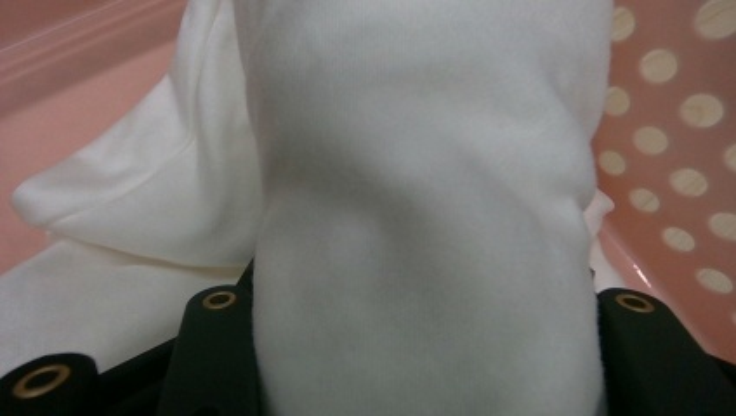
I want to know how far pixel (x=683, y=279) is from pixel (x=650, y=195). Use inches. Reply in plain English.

Roughly 1.2 inches.

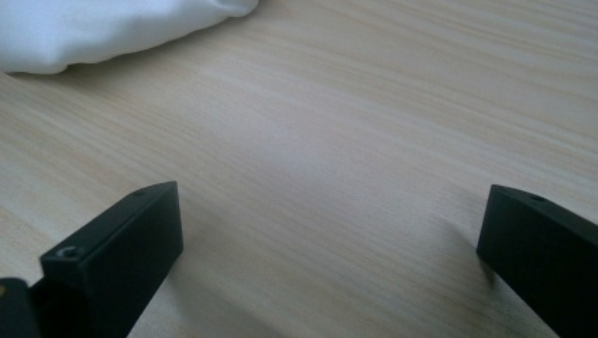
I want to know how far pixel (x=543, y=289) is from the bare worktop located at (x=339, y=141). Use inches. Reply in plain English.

Roughly 2.8 inches.

